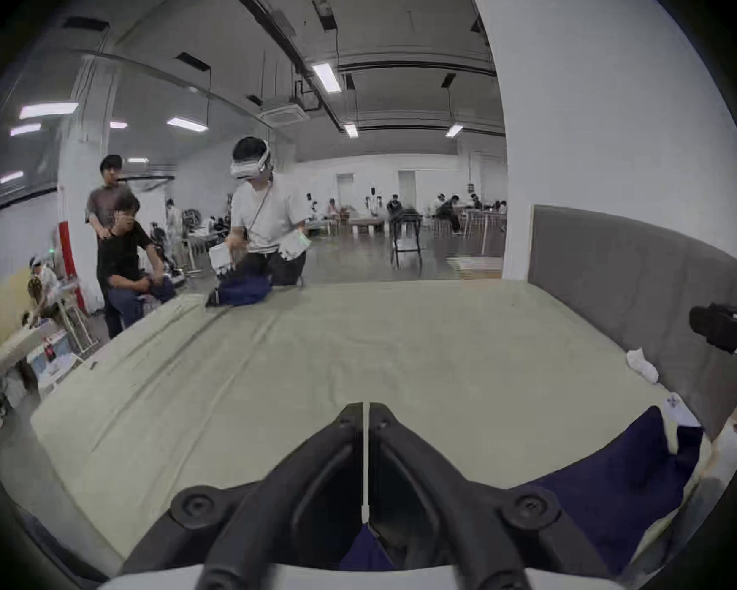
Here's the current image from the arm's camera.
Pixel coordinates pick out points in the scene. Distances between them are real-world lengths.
Q1. Please give distance of the spot at [254, 440] from the spot at [293, 283]. Tell me briefly.
A1. About 1.03 m apart.

Q2. What depth would a depth sensor at the camera report for the spot at [293, 283]? Tell me briefly.
A2. It's roughly 1.28 m from the lens.

Q3. How far off is the spot at [229, 257] from the spot at [523, 228]? Tell me briefly.
A3. Somewhere around 1.62 m.

Q4. What's the camera's distance to the spot at [509, 411]? Tell me briefly.
A4. Its depth is about 0.36 m.

Q5. What's the range from the camera to the spot at [523, 228]? Tell me briefly.
A5. Close to 1.23 m.

Q6. The spot at [186, 276] and the spot at [288, 277]: distance? Tell me briefly.
A6. Somewhere around 3.62 m.

